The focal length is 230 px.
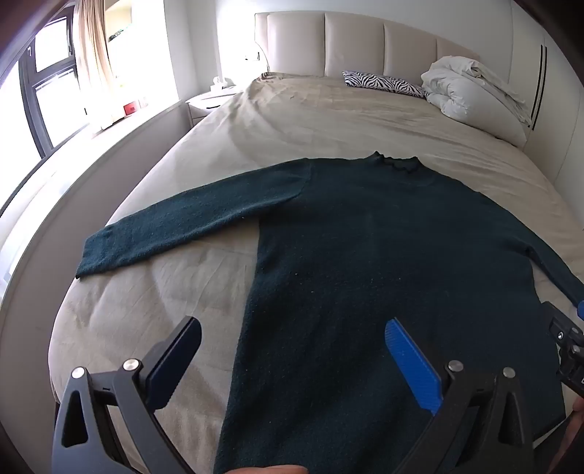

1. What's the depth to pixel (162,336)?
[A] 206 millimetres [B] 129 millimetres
[A] 206 millimetres
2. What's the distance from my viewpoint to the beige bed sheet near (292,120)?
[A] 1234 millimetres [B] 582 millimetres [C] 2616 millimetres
[B] 582 millimetres
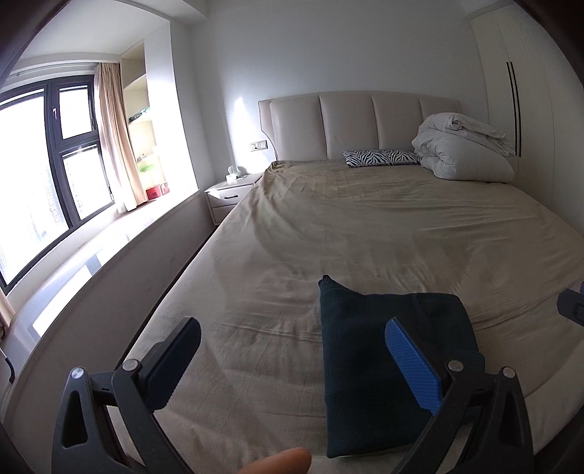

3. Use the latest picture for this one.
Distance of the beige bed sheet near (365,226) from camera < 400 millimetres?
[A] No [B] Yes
[A] No
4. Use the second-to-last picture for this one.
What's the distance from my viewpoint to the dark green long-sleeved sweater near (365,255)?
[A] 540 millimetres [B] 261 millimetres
[B] 261 millimetres
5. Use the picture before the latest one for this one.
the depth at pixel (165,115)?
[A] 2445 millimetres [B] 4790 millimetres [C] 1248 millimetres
[C] 1248 millimetres
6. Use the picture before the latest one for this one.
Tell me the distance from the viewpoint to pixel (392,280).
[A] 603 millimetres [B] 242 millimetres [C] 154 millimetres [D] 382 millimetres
[B] 242 millimetres
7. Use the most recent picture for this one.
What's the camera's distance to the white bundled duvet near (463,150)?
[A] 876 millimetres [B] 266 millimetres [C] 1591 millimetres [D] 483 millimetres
[A] 876 millimetres
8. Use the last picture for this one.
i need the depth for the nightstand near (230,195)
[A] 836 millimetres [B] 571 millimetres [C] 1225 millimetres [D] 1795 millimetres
[D] 1795 millimetres
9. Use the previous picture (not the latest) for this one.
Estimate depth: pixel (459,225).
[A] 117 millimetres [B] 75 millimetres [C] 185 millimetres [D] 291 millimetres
[D] 291 millimetres
